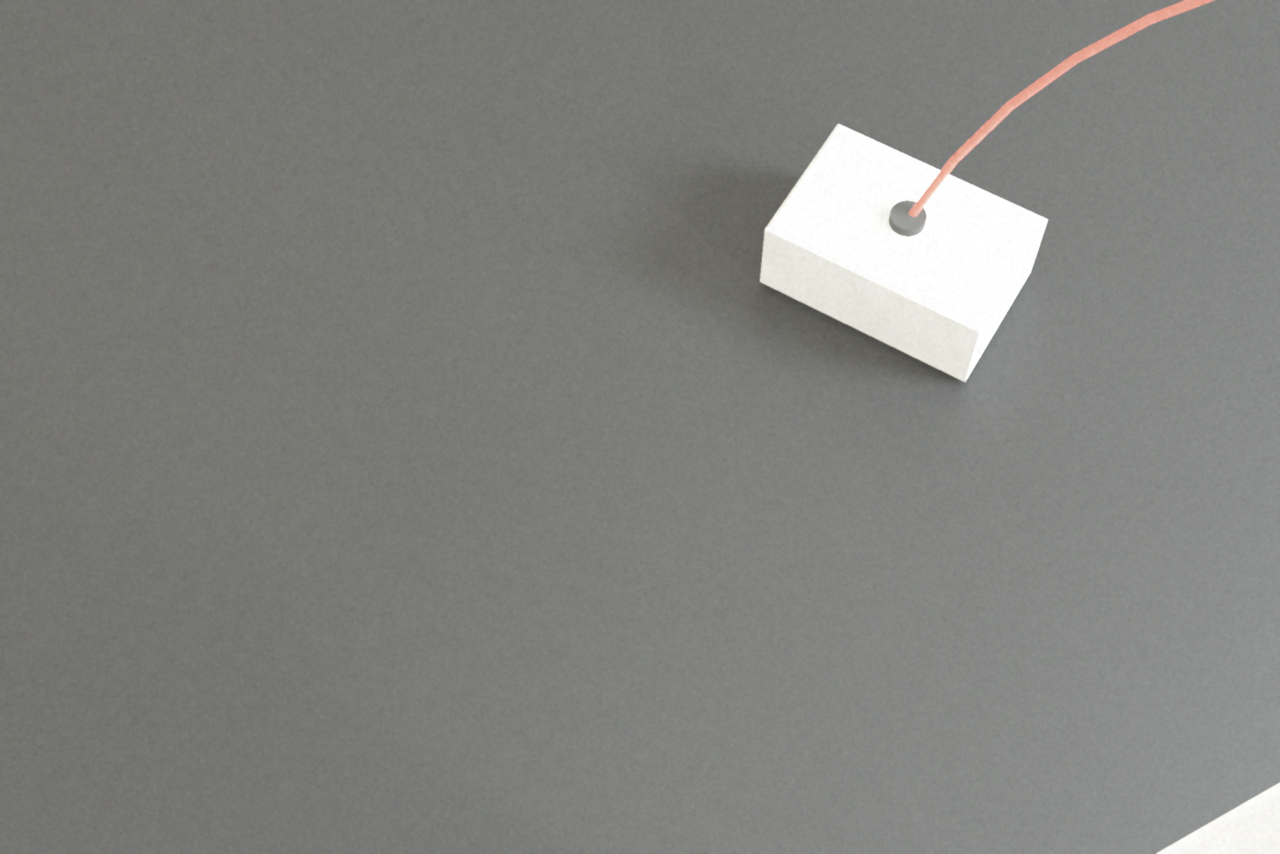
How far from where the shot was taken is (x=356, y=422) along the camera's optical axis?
30.43 inches

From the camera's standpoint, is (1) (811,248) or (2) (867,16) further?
(2) (867,16)

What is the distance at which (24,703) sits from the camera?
27.98 inches

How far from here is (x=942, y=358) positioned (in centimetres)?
77.3

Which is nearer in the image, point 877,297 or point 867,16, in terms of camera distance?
point 877,297

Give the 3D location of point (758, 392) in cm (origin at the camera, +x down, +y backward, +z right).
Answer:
(-1.5, -77.9, 5.2)

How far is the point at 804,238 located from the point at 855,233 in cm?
2.2

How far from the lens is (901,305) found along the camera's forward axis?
0.758m

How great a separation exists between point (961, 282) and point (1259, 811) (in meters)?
0.523

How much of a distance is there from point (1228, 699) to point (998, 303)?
18.8cm

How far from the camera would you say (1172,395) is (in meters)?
0.777

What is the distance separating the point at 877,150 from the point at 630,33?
0.162m

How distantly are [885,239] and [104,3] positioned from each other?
42.1 centimetres

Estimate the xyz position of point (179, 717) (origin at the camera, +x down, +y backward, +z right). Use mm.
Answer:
(117, -707, -185)

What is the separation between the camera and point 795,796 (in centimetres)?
69.0

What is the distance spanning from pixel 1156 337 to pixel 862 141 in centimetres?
15.9

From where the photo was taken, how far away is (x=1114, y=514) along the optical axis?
74.9 cm

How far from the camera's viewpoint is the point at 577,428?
77.1cm

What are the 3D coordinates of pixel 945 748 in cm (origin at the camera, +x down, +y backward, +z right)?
(12.8, -69.9, 12.1)

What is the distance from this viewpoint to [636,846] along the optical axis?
68.1 centimetres

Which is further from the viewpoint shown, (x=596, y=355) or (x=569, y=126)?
(x=569, y=126)
